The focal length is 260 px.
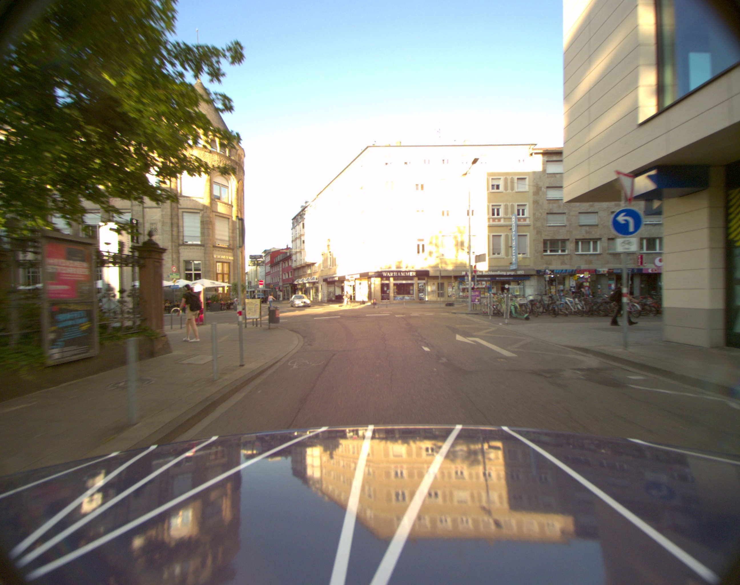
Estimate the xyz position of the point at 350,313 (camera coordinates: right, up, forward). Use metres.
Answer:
(-1.48, -1.26, 18.24)

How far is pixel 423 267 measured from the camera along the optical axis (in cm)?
2886

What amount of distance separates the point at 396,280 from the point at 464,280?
897 centimetres

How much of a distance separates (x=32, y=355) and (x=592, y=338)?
12.1 meters

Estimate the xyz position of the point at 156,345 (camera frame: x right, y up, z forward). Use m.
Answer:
(-4.69, -1.09, 5.67)

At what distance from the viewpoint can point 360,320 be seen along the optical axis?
14169 mm

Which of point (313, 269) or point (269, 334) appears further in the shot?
point (313, 269)

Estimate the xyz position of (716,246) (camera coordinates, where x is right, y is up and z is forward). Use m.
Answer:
(7.12, 1.00, 5.36)

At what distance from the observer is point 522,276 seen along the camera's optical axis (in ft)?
93.9

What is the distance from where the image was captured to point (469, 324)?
37.8 feet

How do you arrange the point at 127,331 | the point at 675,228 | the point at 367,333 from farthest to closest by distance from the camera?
the point at 367,333 > the point at 675,228 > the point at 127,331

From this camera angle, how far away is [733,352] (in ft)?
17.3

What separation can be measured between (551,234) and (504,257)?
5815 millimetres

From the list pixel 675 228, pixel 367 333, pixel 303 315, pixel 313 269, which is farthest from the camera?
pixel 313 269

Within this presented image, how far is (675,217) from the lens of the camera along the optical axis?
19.5 ft

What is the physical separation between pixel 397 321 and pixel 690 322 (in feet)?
31.2

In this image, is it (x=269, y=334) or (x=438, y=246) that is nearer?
(x=269, y=334)

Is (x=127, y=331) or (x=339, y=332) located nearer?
(x=127, y=331)

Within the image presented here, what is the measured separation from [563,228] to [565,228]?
0.81ft

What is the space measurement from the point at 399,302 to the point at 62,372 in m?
26.1

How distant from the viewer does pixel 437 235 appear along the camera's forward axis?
2880cm

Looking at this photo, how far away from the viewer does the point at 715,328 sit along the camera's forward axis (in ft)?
17.7

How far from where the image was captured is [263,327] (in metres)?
13.2
